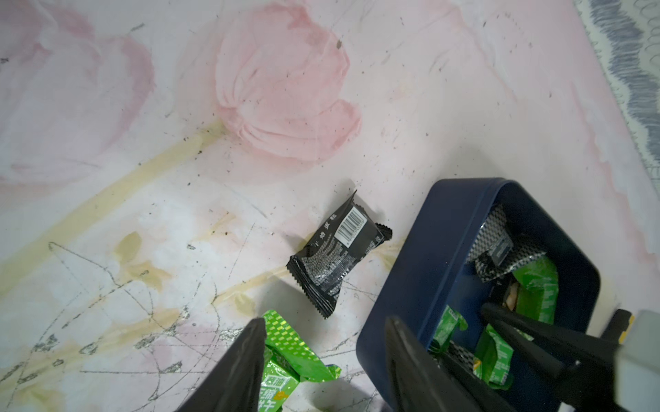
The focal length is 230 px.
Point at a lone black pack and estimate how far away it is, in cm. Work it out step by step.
Pixel: (339, 245)
Endpoints: (304, 292), (372, 221)
Span in the image = √((372 - 304)² + (292 - 221)²) = 98 px
Real span ≈ 7.0 cm
Distance = focal length × real span / span in the image = 230 × 7.0 / 98 = 16.4 cm
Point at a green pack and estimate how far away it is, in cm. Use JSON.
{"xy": [285, 357], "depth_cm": 16.0}
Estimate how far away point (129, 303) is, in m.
0.145
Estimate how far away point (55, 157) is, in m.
0.129
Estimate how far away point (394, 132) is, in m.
0.205
